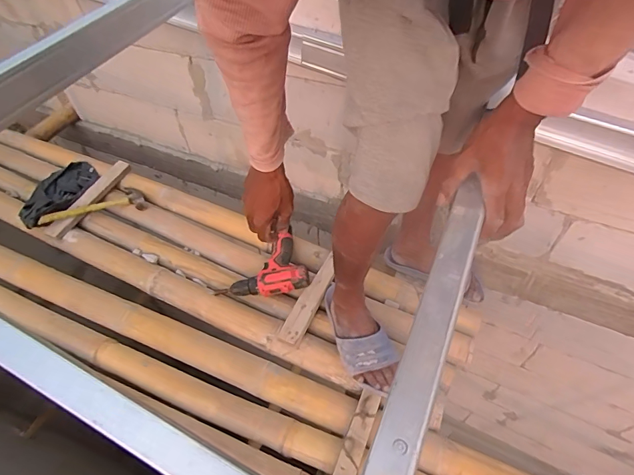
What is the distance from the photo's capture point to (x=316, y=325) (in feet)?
2.924

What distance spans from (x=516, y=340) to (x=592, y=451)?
27.02 inches

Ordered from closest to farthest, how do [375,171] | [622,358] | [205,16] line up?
[205,16] → [375,171] → [622,358]

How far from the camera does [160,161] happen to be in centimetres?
145.7

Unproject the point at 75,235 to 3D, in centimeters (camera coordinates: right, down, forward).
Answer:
(-67.4, -0.7, 105.3)

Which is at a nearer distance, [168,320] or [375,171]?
[375,171]

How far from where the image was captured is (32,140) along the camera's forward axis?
131.9cm

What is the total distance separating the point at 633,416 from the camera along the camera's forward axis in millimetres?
1270

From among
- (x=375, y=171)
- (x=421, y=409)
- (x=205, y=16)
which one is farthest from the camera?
(x=375, y=171)

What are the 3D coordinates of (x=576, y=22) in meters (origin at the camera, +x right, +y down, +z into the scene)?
(0.245, -0.205, 0.372)

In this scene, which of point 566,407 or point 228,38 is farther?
point 566,407

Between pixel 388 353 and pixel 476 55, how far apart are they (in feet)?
1.809

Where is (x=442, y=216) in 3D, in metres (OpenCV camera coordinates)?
(0.298, -0.052, 0.947)

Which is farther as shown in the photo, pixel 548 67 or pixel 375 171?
pixel 375 171

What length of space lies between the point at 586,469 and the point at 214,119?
2.012 m

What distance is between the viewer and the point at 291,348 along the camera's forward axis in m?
0.836

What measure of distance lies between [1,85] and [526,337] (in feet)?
4.713

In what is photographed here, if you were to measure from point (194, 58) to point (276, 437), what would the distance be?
0.930m

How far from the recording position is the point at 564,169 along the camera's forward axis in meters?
0.791

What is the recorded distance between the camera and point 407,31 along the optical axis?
0.413 metres

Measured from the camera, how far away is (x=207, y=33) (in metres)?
0.380

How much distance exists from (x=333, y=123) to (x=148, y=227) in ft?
1.880

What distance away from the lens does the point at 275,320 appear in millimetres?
877
